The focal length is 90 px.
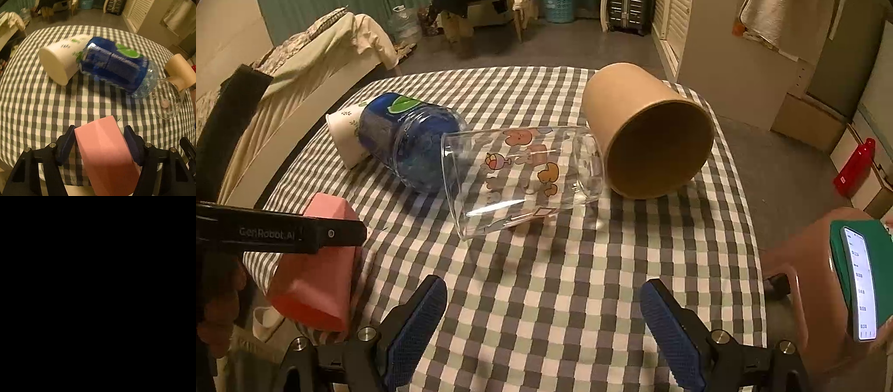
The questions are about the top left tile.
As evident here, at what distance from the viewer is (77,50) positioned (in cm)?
11.4

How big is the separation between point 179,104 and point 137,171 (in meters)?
0.22

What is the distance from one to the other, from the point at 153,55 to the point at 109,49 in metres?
0.21

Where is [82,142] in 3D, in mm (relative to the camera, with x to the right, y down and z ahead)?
(-18, 51, 97)

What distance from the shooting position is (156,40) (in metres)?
0.92

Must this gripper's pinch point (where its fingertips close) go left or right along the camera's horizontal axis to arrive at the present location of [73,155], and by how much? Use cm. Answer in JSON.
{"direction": "left", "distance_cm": 4.0}

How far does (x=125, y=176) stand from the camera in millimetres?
68

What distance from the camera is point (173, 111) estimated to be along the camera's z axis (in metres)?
0.17

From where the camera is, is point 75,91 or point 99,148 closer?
point 99,148

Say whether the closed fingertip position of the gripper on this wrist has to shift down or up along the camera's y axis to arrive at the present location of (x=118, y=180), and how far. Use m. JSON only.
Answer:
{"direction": "down", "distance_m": 0.044}

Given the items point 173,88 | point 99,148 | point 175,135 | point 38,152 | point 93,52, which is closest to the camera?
point 38,152

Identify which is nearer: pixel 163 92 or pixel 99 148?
pixel 99 148

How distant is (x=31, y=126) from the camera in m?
0.12

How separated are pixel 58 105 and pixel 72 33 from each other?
204 millimetres

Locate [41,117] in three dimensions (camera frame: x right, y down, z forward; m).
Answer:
(-0.090, 0.030, 0.125)

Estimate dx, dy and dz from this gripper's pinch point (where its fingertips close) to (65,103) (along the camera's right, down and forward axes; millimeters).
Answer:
(-54, -34, 12)

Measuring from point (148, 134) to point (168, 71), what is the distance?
6.98 inches

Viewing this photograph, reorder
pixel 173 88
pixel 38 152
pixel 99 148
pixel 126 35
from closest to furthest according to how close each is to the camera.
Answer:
pixel 38 152 → pixel 99 148 → pixel 173 88 → pixel 126 35

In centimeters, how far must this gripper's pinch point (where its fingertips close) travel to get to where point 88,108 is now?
3.4

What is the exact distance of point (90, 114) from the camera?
0.458 ft

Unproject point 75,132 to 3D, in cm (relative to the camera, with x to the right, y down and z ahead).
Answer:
(-2.8, 4.1, 10.5)

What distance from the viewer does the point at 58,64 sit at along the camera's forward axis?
10.2 centimetres

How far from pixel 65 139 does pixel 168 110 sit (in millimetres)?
209

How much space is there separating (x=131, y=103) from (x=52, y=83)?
0.14 meters

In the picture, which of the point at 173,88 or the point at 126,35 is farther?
the point at 126,35

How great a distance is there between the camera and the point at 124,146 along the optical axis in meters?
0.09

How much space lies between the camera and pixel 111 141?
9.1cm
